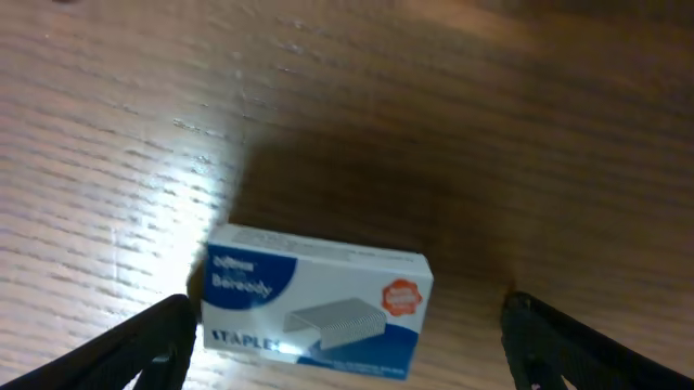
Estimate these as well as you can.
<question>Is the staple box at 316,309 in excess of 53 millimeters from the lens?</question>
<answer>yes</answer>
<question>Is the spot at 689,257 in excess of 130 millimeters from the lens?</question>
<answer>no</answer>
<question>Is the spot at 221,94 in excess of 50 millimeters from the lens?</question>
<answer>yes</answer>
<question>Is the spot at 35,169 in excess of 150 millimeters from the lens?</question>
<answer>no</answer>
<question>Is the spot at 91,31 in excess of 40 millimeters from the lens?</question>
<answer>yes</answer>
